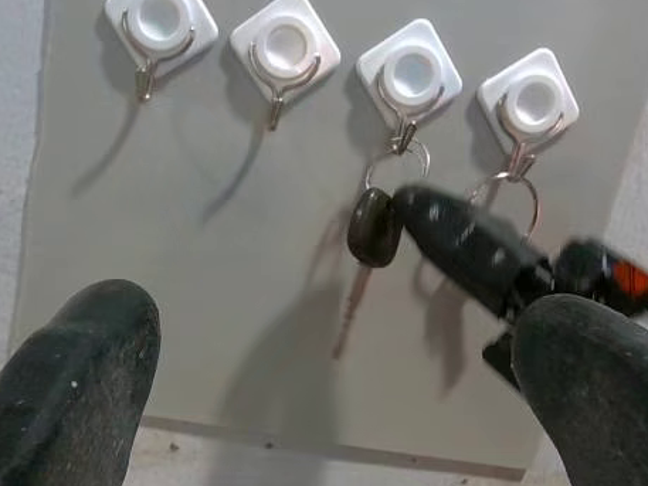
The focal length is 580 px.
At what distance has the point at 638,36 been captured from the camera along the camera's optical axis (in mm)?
295

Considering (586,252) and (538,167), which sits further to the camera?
(538,167)

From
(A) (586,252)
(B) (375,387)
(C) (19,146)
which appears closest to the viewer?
(A) (586,252)

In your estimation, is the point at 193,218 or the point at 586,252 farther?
the point at 193,218

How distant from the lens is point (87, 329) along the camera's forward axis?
0.245ft

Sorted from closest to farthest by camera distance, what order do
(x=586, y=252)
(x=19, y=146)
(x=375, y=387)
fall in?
(x=586, y=252)
(x=19, y=146)
(x=375, y=387)

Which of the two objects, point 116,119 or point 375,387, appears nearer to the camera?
point 116,119

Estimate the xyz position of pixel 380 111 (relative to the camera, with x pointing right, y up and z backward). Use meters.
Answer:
(0.027, 0.063, -0.281)

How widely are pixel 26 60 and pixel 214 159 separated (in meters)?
0.10

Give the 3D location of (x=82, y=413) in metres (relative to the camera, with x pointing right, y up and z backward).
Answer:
(-0.028, -0.020, -0.065)

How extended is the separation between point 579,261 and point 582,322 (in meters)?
0.12

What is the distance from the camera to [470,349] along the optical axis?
312mm

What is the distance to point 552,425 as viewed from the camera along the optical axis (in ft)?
0.30

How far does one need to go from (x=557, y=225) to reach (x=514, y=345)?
22.1 cm

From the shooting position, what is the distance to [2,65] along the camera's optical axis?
26.0cm

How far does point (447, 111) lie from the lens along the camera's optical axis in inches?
11.29

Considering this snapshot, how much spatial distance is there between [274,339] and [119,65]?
153 millimetres

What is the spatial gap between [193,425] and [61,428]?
0.26 m

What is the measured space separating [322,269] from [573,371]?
0.695 ft

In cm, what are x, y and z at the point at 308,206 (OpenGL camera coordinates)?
(-0.8, 1.8, -28.7)

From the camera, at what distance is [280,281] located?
29.3cm

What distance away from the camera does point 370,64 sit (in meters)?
0.28

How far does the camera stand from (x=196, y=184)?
0.28m
